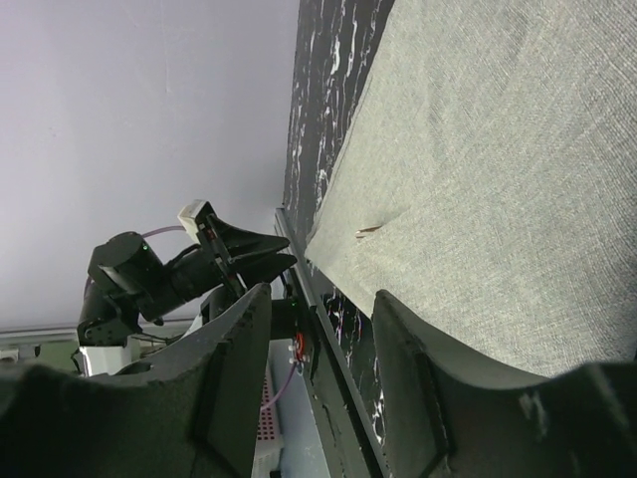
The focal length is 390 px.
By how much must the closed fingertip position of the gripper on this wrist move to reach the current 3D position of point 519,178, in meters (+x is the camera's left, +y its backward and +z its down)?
(-0.094, -0.033, -0.050)

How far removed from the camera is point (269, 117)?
29.08 inches

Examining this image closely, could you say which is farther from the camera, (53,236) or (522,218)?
(53,236)

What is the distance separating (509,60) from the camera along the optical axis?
0.18 m

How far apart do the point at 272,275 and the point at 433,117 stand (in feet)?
1.16

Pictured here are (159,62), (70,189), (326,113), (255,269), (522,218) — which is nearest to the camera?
(522,218)

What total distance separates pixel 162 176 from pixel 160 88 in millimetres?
165

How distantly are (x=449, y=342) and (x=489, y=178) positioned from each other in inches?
5.41

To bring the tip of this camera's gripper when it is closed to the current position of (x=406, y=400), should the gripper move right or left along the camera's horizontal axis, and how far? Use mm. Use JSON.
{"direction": "right", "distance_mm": 21}

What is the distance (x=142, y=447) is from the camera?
5.4cm

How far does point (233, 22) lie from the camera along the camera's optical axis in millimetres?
650

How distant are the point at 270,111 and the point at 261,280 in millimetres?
364

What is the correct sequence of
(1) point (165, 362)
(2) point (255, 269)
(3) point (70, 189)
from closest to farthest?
(1) point (165, 362) < (2) point (255, 269) < (3) point (70, 189)

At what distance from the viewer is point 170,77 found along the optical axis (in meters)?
0.67

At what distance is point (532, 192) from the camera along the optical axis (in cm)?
17.4

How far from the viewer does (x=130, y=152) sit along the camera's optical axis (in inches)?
28.40

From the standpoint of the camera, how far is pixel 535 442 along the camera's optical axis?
4.2 cm

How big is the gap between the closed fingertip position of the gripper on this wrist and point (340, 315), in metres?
0.30

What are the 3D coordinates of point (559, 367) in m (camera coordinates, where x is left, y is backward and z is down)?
(-0.092, -0.149, 0.048)

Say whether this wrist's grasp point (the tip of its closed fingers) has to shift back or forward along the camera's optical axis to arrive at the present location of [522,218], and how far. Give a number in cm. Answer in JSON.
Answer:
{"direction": "forward", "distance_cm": 3.1}

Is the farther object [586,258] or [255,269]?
[255,269]

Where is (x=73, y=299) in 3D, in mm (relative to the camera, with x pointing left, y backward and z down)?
(555, -859, 124)

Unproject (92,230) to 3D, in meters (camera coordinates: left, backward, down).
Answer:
(0.467, -0.783, -0.026)

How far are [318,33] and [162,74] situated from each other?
0.31 meters

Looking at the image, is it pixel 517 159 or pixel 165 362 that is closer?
pixel 165 362

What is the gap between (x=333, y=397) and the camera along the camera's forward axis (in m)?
0.47

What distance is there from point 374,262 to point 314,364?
10.73 inches
